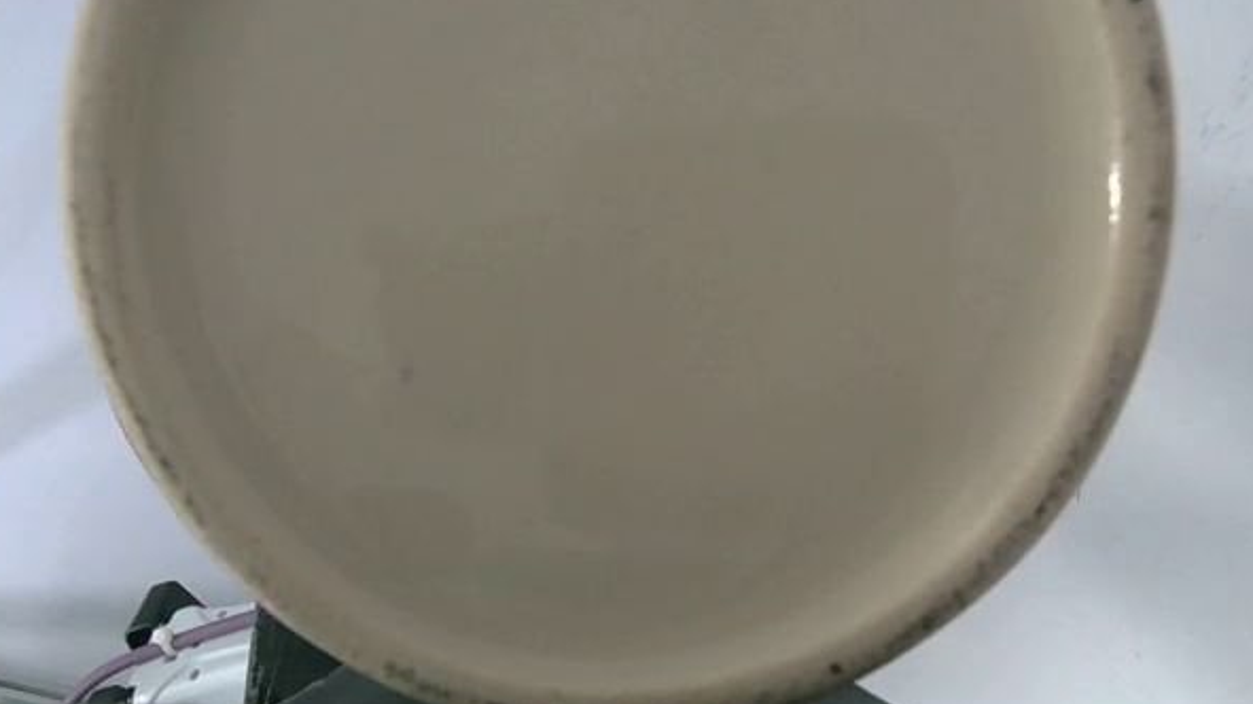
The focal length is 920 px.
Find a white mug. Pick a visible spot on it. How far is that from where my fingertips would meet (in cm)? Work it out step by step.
Where the fingertips would meet: pixel (593, 546), depth ≈ 14.9 cm
White mug: pixel (622, 227), depth ≈ 7.4 cm
Forward = object depth - fingertip depth = 7.4 - 14.9 = -7.5 cm
Right of the fingertips ≈ 0.3 cm
Down from the fingertips ≈ -3.5 cm
Straight-line distance = √(forward² + right² + down²) = √((-7.5)² + 0.3² + (-3.5)²) = 8.3 cm
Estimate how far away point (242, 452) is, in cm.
7.4
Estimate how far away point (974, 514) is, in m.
0.074
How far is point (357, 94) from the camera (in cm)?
7.4
